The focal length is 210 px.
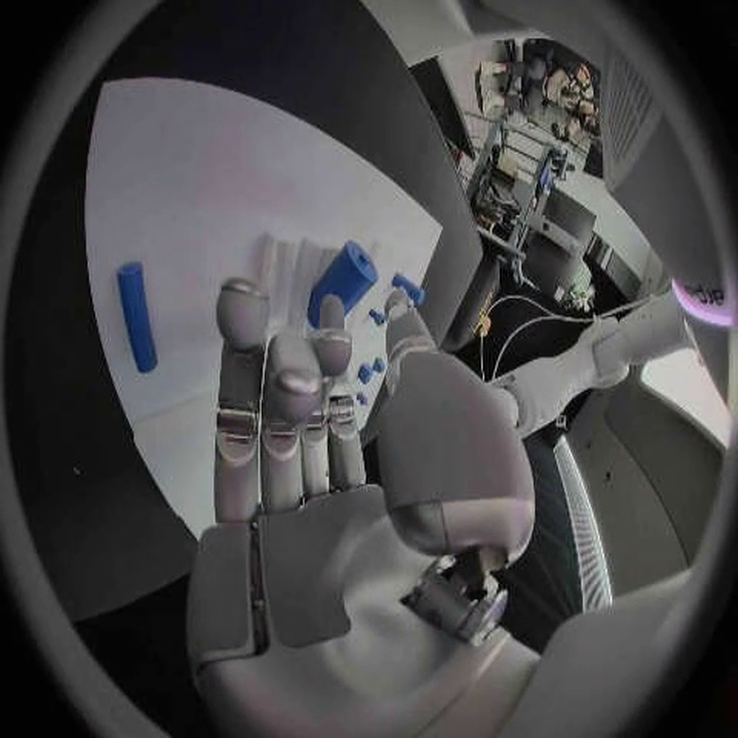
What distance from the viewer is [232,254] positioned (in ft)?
0.37

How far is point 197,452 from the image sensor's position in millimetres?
152

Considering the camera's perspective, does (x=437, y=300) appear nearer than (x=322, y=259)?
No

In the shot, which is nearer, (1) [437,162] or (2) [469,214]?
(1) [437,162]

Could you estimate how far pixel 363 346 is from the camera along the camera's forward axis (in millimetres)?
298

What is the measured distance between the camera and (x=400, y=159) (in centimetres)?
17.0

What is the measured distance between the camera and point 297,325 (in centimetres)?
18.3

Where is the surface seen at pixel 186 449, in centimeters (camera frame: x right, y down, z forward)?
(-15.9, 5.9, 14.0)

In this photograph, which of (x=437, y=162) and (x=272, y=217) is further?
(x=437, y=162)

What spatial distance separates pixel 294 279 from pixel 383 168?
12.3 cm

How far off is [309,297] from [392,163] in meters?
0.14

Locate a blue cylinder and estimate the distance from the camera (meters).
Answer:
[342,282], 0.152 meters

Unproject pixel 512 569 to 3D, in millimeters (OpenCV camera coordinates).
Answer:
(909, 982, 827)

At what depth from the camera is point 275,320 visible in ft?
0.53

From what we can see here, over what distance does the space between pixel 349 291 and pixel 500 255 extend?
1.56 metres

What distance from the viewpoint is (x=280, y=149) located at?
0.10 meters

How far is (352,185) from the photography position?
0.15 meters

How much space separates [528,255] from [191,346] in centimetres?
151.2
